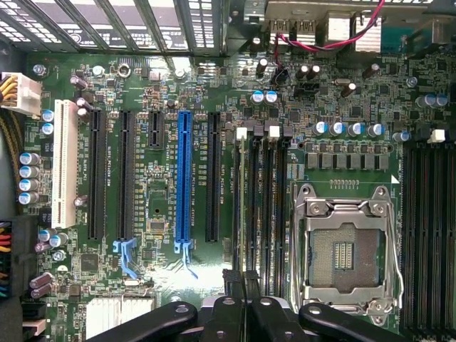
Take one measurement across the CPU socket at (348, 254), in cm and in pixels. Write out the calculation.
Physical span ~ 7.9 cm
Edges: (290, 253), (396, 256)
Span in pixels = sqrt((396 - 290)**2 + (256 - 253)**2) = 106 px
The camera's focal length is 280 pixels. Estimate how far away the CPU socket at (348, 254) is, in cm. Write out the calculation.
Depth = focal length * physical span / span in pixels = 280 * 7.9 / 106 = 20.9 cm
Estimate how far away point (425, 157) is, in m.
0.205
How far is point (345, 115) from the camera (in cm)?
20.7
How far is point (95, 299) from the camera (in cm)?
19.7
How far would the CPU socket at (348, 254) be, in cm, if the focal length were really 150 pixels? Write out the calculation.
Depth = focal length * physical span / span in pixels = 150 * 7.9 / 106 = 11.2 cm
